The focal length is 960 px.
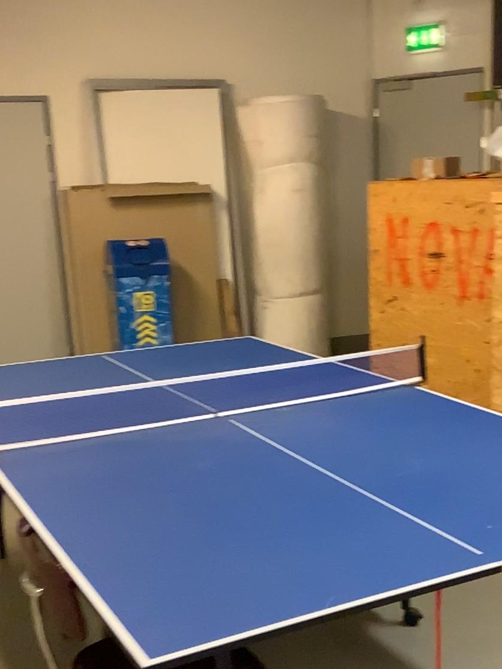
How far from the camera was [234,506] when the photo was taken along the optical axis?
2277 millimetres

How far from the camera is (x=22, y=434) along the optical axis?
9.22 feet

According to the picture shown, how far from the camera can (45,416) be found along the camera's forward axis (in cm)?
296

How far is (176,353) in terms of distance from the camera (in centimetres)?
409

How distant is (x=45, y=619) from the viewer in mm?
3042

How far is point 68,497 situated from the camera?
235 centimetres

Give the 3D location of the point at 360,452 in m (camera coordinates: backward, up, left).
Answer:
(-2.65, -0.33, -0.31)

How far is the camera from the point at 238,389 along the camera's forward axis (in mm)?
3299

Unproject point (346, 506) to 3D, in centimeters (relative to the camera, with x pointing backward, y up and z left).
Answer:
(-225, -41, -23)

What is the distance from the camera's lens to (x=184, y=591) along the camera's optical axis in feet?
6.00

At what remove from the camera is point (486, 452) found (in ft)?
8.54
